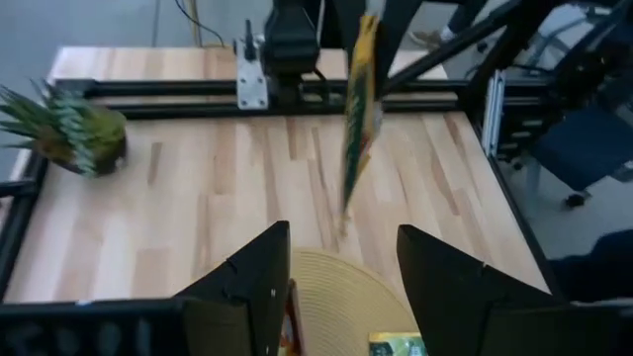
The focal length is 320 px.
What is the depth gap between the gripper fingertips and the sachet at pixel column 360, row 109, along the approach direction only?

Still 1.0 inches.

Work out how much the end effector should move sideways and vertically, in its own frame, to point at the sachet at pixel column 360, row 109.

It's 0.2 inches right and 1.6 inches up.

